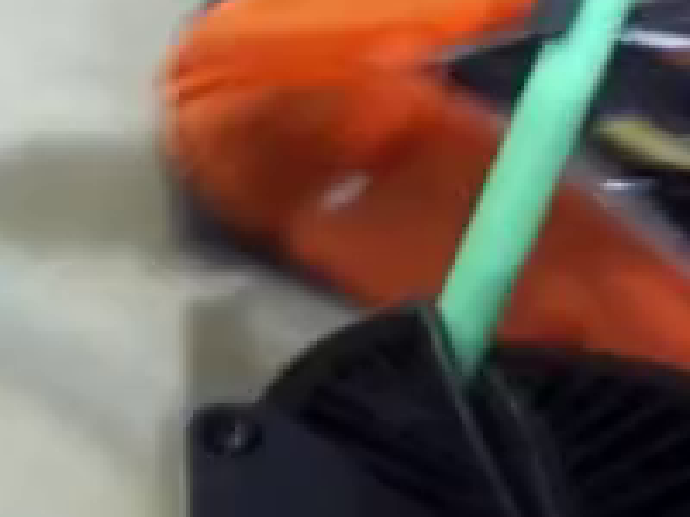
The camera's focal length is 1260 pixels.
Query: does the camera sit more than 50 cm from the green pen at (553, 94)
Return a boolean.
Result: False
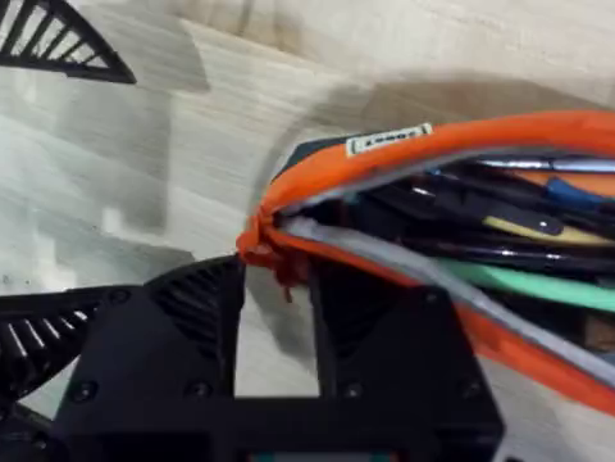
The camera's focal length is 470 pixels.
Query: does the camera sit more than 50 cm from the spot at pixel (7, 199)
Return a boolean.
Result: False
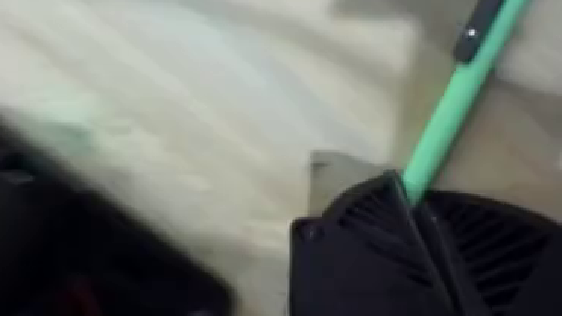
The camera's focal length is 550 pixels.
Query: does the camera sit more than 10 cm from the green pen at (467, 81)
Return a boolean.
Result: True
